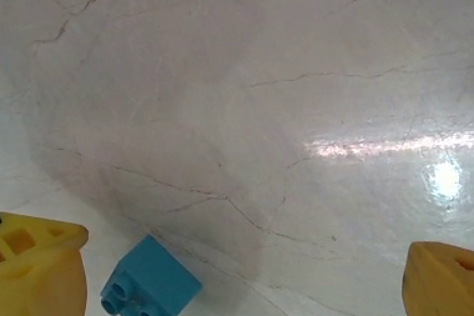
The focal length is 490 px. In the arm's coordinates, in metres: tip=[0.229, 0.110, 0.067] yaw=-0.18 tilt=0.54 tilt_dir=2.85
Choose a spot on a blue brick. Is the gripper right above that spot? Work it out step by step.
Blue brick: pixel (147, 290)
Where the gripper would land: (347, 138)
Offset right in the picture ~ -0.070 m
Offset up in the picture ~ -0.080 m
Picture right, in the arm's axes = (cos(yaw), sin(yaw)) = (cos(-0.18), sin(-0.18)) = (0.984, -0.179)
Picture up, in the arm's axes = (-sin(yaw), cos(yaw)) = (0.179, 0.984)
Move = offset right * picture right + offset up * picture up = -0.070 * (0.984, -0.179) + (-0.080) * (0.179, 0.984) = (-0.083, -0.066) m
Target = tip + move = (0.229, 0.110) + (-0.083, -0.066) = (0.146, 0.044) m
Length of the move = sqrt((-0.083)**2 + (-0.066)**2) = 0.106 m
Lined up (within 0.02 m)? 0.106 >= 0.02, so no
